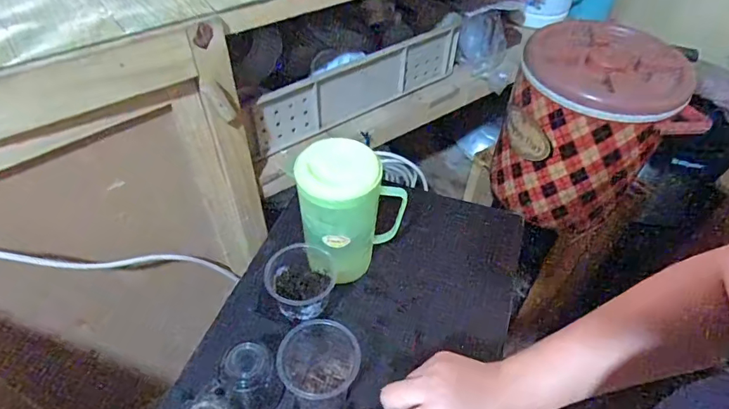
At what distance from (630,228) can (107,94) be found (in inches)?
36.60

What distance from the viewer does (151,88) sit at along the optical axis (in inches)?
26.15

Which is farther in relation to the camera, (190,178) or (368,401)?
(190,178)

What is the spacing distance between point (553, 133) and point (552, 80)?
9.0 centimetres

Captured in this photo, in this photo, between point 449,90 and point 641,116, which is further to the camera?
point 449,90

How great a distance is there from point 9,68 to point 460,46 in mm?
871

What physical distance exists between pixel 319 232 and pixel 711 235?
75.6 cm

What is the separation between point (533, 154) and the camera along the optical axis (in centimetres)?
84.0

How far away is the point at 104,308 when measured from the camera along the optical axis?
824mm

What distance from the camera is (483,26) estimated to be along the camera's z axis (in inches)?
44.51

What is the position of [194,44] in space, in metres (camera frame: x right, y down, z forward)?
(-0.236, -0.222, 0.646)

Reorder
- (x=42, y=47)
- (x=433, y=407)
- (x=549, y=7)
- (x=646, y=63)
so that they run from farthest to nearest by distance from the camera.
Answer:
1. (x=549, y=7)
2. (x=646, y=63)
3. (x=42, y=47)
4. (x=433, y=407)

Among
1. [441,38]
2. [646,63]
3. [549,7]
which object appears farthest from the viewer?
[549,7]

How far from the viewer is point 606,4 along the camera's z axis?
1.405 meters

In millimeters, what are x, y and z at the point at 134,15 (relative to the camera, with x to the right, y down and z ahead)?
(-310, -254, 625)

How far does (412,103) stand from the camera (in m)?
1.092

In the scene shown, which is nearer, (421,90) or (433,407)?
(433,407)

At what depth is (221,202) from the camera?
33.81 inches

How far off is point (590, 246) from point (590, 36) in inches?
15.88

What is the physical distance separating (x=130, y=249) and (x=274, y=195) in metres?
0.271

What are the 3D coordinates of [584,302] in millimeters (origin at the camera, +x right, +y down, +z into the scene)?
(473, 211, 1000)

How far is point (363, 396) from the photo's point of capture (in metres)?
0.583

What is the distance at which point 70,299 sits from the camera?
2.548ft
